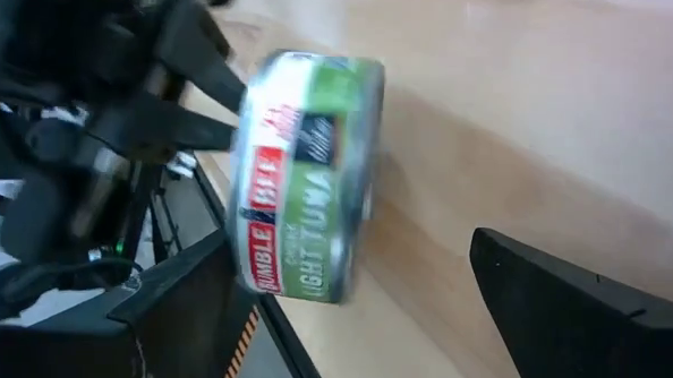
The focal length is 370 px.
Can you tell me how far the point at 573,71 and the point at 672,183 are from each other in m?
0.039

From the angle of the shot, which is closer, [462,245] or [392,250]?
[462,245]

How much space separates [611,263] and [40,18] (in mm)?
189

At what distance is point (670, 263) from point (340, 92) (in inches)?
3.54

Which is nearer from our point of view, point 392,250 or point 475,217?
point 475,217

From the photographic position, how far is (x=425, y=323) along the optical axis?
0.454 feet

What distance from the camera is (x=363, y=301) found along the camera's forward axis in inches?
6.39

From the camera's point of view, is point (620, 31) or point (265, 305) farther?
point (265, 305)

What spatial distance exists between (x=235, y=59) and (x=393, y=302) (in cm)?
21.8

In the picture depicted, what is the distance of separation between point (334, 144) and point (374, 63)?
28 mm

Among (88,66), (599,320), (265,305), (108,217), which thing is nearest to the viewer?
(599,320)

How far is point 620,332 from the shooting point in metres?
0.062

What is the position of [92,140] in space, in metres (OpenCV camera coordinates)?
(-0.105, -0.021, 0.154)

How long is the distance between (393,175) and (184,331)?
0.104 m

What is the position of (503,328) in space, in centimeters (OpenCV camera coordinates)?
(4.2, 3.5, 9.4)

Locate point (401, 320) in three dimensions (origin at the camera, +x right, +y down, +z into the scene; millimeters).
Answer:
(26, 52, 147)

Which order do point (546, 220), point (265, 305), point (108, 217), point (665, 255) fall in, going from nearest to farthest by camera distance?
point (665, 255) < point (546, 220) < point (108, 217) < point (265, 305)

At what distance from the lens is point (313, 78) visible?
0.095 meters

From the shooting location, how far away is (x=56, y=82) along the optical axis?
0.453ft

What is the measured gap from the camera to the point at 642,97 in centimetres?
9.6

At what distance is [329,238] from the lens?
0.091 meters

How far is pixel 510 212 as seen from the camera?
0.389ft

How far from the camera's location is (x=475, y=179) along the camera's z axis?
0.128 meters
